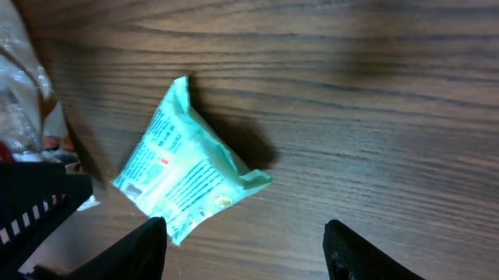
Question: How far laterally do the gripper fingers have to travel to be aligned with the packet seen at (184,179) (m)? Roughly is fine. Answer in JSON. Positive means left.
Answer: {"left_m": 0.04}

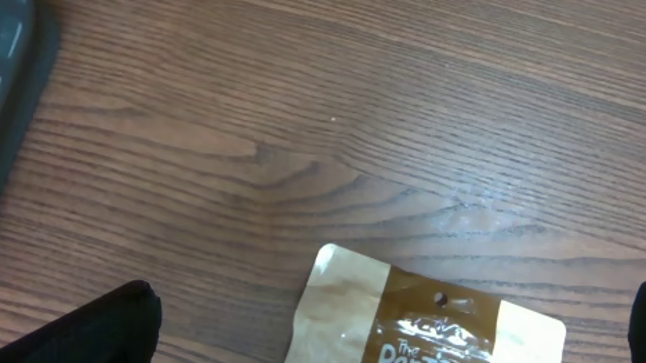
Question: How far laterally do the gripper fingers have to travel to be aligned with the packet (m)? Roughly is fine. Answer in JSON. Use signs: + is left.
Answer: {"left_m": -0.01}

